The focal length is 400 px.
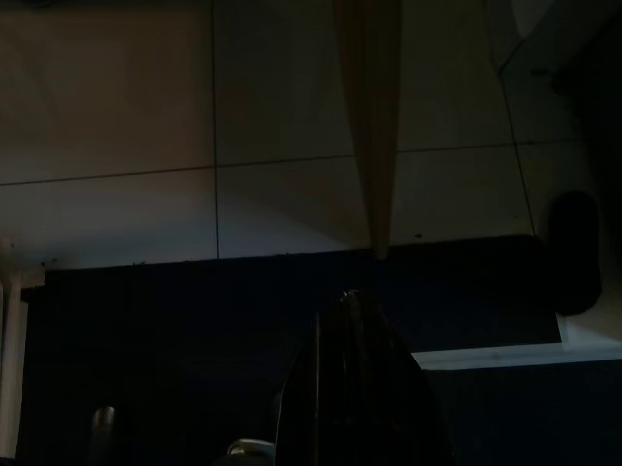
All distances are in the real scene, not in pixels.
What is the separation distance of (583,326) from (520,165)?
0.222 meters

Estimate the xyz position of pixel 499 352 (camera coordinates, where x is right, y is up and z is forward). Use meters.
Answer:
(0.225, -0.142, 0.474)

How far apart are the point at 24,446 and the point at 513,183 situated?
2.257ft

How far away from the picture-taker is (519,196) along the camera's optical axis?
537mm

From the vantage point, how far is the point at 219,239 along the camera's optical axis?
53.4cm

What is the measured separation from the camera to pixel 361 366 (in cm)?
7.9

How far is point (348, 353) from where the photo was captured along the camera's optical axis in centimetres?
8.3

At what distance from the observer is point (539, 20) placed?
0.495 meters

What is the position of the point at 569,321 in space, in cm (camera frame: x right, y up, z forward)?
(31.6, -10.9, 48.4)

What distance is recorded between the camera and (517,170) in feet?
1.796

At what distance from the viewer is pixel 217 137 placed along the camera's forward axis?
591mm

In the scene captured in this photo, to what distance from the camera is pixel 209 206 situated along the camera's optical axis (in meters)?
0.554

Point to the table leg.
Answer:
(376, 125)

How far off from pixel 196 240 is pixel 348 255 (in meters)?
0.208
